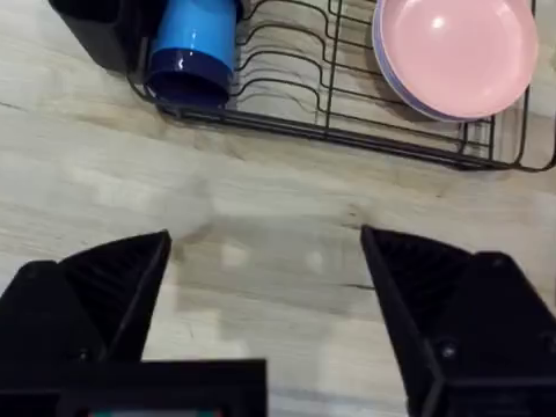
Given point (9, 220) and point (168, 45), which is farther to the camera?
point (9, 220)

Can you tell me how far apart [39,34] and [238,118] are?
21.3 cm

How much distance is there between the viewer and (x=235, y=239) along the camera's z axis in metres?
0.423

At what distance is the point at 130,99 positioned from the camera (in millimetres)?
415

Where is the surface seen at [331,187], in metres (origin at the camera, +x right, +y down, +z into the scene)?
(0.056, -0.023, 0.446)

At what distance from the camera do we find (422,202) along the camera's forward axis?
0.464 meters

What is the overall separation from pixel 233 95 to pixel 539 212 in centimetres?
36.5

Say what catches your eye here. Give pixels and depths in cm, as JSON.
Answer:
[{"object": "blue cup", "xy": [191, 48], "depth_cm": 33.6}, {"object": "rack", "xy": [348, 116], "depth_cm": 45.5}, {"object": "pink plate", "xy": [458, 52], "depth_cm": 44.4}]

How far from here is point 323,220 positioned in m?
0.442

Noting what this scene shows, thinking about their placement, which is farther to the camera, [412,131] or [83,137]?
[412,131]

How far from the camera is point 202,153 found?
1.391ft

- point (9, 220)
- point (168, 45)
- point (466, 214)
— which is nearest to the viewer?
point (168, 45)

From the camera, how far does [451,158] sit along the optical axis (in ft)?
1.409

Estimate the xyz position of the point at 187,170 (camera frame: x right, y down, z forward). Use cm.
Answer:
(-9.1, -3.8, 42.0)

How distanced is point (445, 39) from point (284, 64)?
168 millimetres

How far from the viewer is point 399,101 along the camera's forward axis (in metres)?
0.468

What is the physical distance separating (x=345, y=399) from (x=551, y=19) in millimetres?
498

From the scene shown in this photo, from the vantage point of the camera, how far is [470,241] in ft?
1.546
